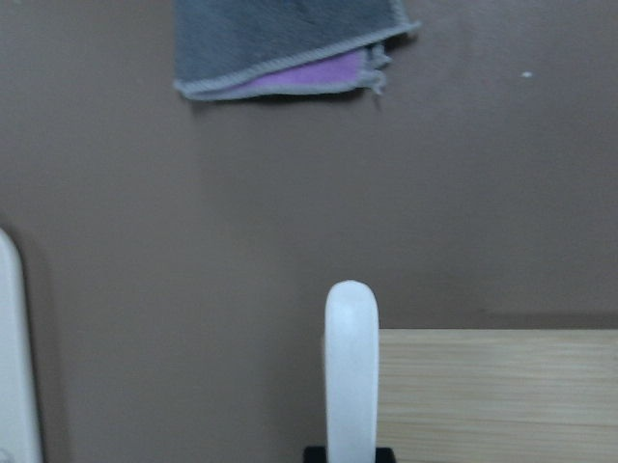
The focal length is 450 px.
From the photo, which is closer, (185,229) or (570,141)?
(570,141)

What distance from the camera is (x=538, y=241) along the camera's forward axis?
228mm

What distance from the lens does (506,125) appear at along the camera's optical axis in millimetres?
231

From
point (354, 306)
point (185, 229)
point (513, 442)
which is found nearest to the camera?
point (354, 306)

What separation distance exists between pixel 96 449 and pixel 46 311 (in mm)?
96

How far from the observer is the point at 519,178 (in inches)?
9.04

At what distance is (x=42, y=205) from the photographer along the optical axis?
0.966 ft

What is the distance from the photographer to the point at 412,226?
24.2cm

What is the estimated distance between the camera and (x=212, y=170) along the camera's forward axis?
268 millimetres

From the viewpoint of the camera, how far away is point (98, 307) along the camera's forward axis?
287 mm

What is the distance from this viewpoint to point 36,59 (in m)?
0.29

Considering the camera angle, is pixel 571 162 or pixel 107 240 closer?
pixel 571 162

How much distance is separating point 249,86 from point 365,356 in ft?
0.60

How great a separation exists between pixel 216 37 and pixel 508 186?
0.589 feet

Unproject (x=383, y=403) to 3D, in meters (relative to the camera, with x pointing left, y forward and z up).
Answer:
(-0.038, 0.229, -0.089)

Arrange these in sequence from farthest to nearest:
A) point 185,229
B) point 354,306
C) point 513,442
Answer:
point 185,229 > point 513,442 > point 354,306

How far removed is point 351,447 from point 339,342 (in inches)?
1.34

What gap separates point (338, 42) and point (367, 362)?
0.18 meters

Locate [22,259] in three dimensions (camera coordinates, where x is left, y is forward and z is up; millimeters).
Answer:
(193, 299, -20)

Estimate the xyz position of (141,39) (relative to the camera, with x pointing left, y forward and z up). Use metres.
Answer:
(0.105, 0.276, 0.119)

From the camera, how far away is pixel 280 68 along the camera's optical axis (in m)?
0.25

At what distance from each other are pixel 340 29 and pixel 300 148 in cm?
6.6

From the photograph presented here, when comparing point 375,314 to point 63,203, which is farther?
point 63,203
